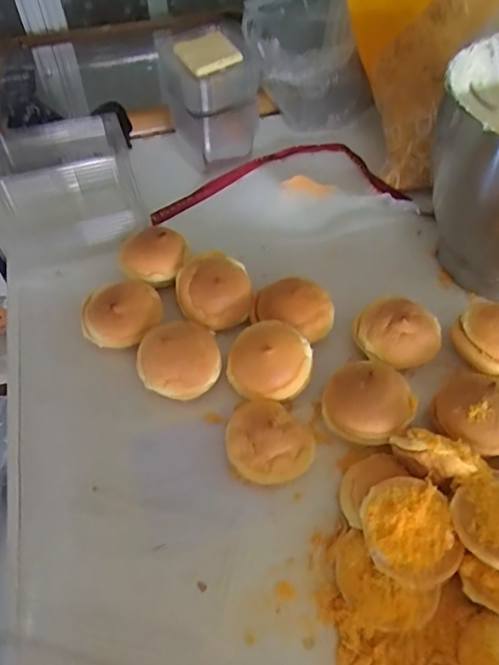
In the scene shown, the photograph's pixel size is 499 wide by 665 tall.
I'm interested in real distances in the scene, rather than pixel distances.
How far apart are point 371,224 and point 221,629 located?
508mm

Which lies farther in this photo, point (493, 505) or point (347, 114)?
point (347, 114)

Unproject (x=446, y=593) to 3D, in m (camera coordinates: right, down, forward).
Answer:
(0.159, 0.211, 0.416)

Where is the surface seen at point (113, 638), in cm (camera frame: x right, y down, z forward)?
(-10.6, 23.8, 40.1)

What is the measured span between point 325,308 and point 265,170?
1.005ft

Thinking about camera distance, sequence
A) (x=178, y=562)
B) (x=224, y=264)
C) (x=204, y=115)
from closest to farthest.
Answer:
(x=178, y=562)
(x=224, y=264)
(x=204, y=115)

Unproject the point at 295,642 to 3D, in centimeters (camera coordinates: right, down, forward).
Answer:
(3.6, 24.4, 40.4)

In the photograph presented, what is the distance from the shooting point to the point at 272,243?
0.682 m

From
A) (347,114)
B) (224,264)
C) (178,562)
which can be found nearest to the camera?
(178,562)

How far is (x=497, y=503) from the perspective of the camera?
403 mm

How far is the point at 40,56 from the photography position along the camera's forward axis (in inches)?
52.39

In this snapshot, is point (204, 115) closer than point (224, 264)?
No

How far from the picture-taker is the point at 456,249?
616mm

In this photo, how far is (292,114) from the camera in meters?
0.836

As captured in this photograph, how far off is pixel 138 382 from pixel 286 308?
17.3 centimetres

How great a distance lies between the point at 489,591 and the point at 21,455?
419mm

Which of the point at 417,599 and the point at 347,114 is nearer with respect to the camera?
the point at 417,599

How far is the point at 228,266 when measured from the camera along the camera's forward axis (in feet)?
1.848

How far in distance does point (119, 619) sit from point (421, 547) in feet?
0.802

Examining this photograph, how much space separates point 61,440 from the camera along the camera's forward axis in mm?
500

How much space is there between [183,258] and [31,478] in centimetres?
28.2

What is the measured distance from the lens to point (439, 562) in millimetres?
401

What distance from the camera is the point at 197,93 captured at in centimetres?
68.0
